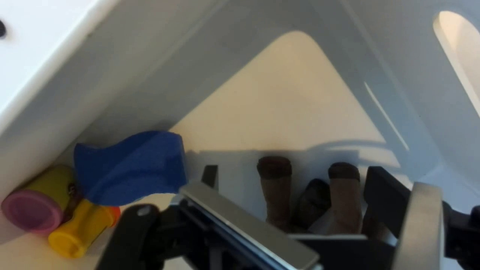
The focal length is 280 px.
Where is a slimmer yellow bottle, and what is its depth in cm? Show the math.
Location: (80, 227)
Endpoints: (72, 216), (96, 238)
Size in pixels = sqrt((96 - 72)**2 + (238 - 216)**2) = 33 px
Actual size ~ 3.5 cm
Depth = focal length * actual size / size in pixels = 280 * 3.5 / 33 = 29.7 cm
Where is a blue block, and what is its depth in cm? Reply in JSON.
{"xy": [131, 169], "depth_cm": 29.5}
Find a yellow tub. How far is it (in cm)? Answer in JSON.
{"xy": [34, 210], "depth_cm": 26.1}
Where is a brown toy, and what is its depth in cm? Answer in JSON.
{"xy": [275, 199], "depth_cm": 26.8}
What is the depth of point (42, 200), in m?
0.256
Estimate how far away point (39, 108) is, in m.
0.126
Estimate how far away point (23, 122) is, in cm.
12.5
